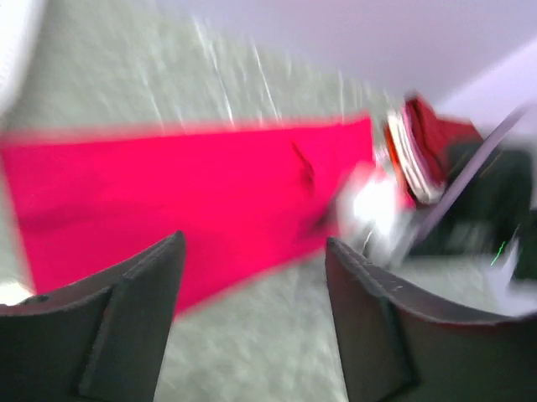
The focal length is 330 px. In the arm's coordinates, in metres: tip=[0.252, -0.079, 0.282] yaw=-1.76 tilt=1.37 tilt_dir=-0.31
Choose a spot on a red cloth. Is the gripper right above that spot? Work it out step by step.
Red cloth: at (247, 193)
Going straight down, the gripper lands at: (130, 311)
Error right in the picture ≈ 0.134 m
Error up in the picture ≈ 0.184 m
Picture right, in the arm's axes = (cos(yaw), sin(yaw)) = (cos(-1.76), sin(-1.76)) = (-0.188, -0.982)
Picture up, in the arm's axes = (-sin(yaw), cos(yaw)) = (0.982, -0.188)
Move = error right × picture right + error up × picture up = 0.134 × (-0.188, -0.982) + 0.184 × (0.982, -0.188) = (0.155, -0.166) m
Target = tip + move = (0.252, -0.079) + (0.155, -0.166) = (0.407, -0.245) m
Distance to move = √(0.155² + (-0.166)²) = 0.227 m
Lined up (within 0.02 m)? 0.227 ≥ 0.02, so no
